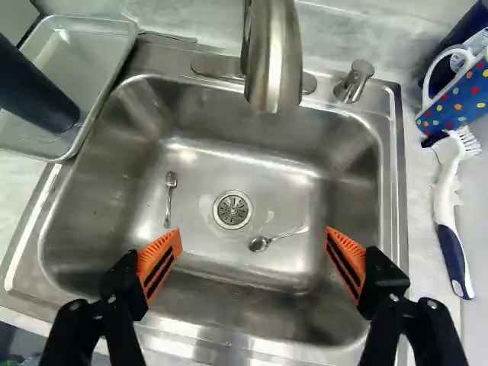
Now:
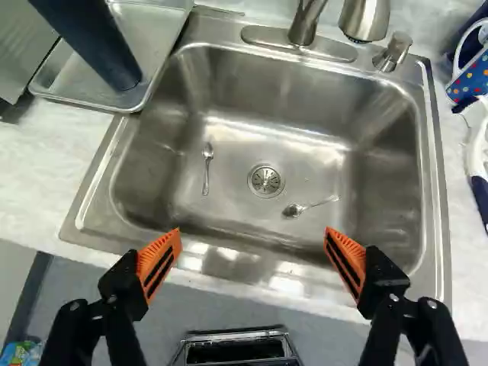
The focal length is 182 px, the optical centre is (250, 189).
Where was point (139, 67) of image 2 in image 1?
[77, 106]
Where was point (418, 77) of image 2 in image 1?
[385, 106]
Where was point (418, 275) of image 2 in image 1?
hidden
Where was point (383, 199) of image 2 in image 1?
hidden
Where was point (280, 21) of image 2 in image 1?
[234, 48]
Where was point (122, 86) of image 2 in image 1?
[57, 129]
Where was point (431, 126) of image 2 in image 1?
[395, 166]
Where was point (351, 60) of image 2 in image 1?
[310, 91]
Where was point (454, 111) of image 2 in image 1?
[423, 146]
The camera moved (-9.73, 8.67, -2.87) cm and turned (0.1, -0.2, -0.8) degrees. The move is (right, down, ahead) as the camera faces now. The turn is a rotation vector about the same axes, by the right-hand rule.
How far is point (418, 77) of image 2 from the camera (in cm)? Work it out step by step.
Match in image 1: (385, 106)
Lens distortion: too large to triangulate
Depth by eye: about 39.4 cm
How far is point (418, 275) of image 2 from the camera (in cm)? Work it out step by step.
Match in image 1: hidden, so can't triangulate
Depth by eye: about 28.7 cm
